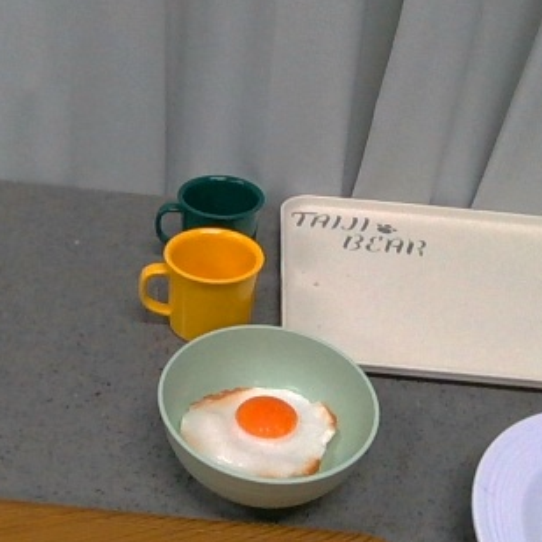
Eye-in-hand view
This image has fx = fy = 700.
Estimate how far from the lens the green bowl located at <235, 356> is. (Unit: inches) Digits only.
18.8
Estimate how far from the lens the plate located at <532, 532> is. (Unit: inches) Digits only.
15.5
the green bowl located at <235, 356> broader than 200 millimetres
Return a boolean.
False
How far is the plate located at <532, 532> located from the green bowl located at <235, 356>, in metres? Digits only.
0.206
